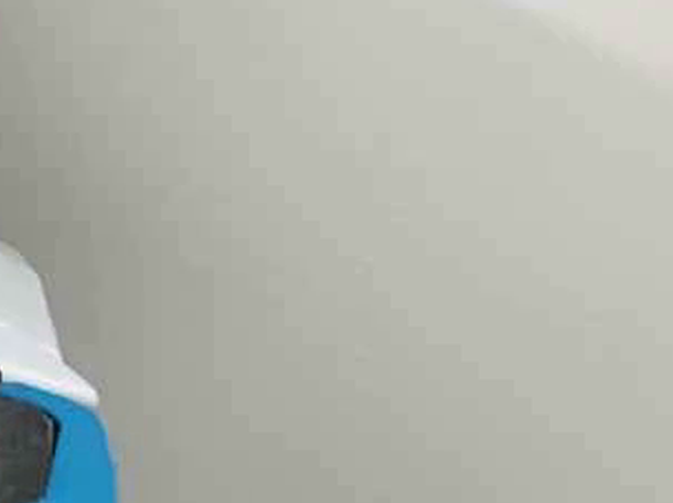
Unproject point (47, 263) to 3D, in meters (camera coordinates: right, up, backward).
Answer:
(-0.247, -0.010, -0.839)

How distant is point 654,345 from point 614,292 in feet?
0.174

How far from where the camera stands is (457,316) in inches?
32.61

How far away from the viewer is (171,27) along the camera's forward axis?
0.869m

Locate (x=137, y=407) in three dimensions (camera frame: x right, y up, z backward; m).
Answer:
(-0.167, -0.130, -0.820)

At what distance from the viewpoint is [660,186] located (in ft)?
2.764

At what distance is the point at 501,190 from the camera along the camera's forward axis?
84.4cm

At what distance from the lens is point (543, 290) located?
831mm

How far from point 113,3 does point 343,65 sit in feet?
0.678

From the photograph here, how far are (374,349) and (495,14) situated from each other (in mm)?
301

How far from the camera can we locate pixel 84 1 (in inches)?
34.39

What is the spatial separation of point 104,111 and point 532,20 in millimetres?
371

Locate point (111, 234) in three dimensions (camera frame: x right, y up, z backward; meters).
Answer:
(-0.192, 0.014, -0.842)

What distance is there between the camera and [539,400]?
2.681ft

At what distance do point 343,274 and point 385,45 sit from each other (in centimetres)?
19.9

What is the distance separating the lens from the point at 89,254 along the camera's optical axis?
84.0 centimetres

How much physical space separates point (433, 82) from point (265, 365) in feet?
0.909

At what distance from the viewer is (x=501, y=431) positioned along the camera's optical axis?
814 mm
